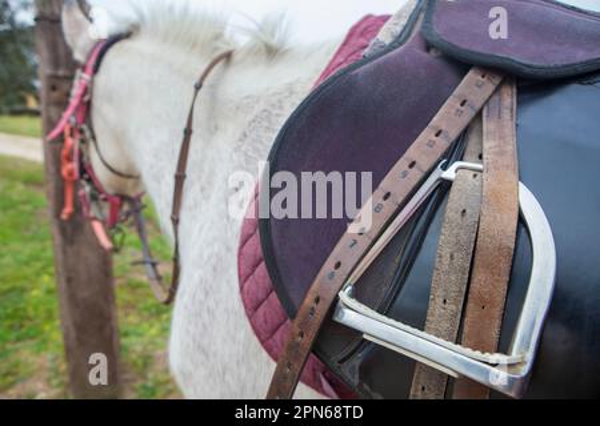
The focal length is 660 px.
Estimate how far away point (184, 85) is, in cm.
89.6
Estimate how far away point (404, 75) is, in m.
0.62
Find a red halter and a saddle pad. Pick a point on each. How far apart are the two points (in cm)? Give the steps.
Red halter: pixel (79, 159), depth ≈ 110.1 cm
Saddle pad: pixel (254, 257), depth ≈ 67.9 cm
Offset across the image ≈ 34.8 cm
Depth offset = 110.1 - 67.9 = 42.2 cm
Total distance = √(offset across the image² + depth offset²) = √(34.8² + 42.2²) = 54.7 cm
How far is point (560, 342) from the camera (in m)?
0.53
